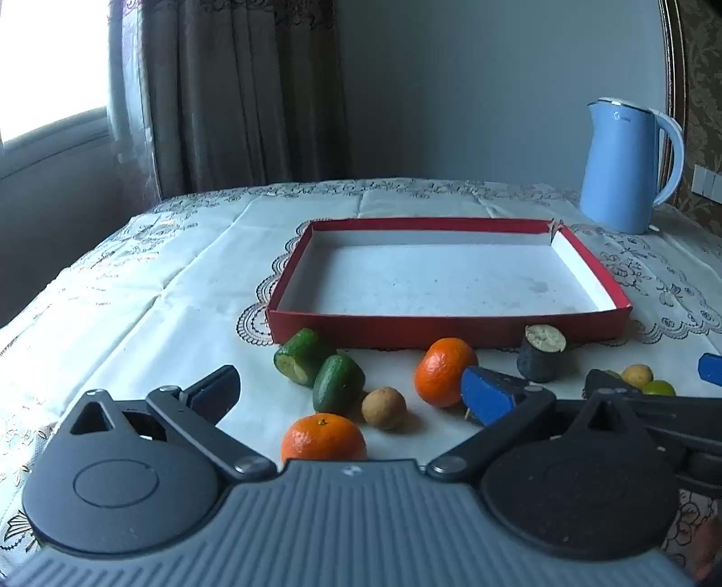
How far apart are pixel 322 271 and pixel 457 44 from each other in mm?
1095

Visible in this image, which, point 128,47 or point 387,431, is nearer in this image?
point 387,431

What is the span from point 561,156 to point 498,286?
975mm

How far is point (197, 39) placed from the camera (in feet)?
1.986

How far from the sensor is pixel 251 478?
6.0cm

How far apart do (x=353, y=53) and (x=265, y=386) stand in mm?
1327

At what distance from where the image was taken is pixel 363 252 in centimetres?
38.6

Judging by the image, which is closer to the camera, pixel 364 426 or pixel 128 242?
pixel 364 426

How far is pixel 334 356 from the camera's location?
212 millimetres

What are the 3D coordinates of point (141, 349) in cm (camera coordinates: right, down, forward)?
(-19.3, 5.6, 25.8)

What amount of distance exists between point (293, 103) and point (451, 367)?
119.0cm

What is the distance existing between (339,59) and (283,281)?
124.1 cm

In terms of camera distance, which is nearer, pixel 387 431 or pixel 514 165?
pixel 387 431

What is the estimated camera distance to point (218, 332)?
278mm

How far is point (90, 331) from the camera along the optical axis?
279 mm

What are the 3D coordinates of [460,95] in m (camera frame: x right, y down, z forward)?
(0.379, -0.686, 1.020)

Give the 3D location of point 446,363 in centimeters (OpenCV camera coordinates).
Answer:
(5.3, 4.4, 18.6)

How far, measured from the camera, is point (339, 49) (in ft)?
3.648

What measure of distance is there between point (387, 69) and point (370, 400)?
1269 millimetres

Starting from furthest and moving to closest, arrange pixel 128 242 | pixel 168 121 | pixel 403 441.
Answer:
pixel 168 121
pixel 128 242
pixel 403 441

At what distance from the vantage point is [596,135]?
433mm

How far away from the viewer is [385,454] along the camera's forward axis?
0.177 metres

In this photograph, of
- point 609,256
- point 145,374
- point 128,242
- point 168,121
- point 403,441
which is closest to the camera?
point 403,441
